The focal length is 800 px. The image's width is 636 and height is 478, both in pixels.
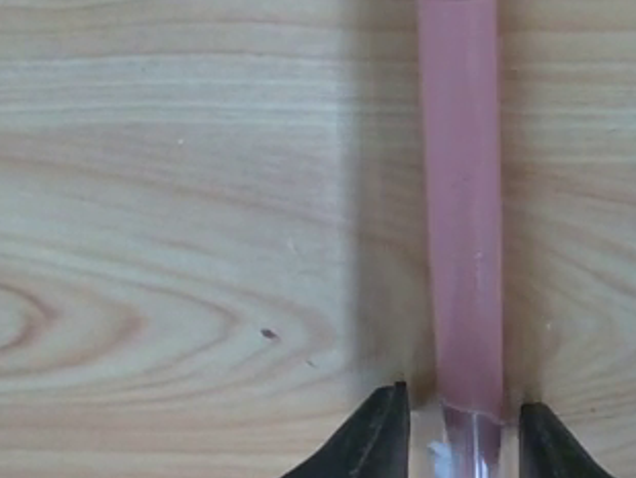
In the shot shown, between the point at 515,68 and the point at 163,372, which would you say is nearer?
the point at 515,68

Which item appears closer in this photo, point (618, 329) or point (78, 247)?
point (618, 329)

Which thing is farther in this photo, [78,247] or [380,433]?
[78,247]

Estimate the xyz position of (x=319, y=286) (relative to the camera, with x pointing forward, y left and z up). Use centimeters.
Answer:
(14.3, 0.0, -0.8)

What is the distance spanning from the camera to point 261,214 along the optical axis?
5.49 inches

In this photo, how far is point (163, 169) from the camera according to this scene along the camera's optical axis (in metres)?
0.140

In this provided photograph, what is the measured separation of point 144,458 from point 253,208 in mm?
66

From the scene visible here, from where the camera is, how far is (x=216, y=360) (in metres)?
0.156

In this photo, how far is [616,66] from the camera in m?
0.114

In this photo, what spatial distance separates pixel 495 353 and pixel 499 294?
11 millimetres

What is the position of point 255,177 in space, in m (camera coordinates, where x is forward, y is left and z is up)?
(0.137, 0.010, 0.010)

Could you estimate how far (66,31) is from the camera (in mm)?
134

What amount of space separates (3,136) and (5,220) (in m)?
0.016

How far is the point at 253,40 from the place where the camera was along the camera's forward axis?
4.98 inches

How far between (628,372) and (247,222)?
0.072 meters

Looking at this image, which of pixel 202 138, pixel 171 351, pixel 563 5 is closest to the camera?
pixel 563 5

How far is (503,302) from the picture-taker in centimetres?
13.5

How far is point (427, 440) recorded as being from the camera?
0.498 feet

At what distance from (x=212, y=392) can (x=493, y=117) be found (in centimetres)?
7.8

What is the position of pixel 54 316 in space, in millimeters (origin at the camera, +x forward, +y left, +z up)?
(161, 49, -15)

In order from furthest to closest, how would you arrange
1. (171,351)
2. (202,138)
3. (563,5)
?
(171,351) > (202,138) > (563,5)

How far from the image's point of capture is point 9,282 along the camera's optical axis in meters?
0.159

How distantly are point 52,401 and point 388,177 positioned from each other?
87 millimetres
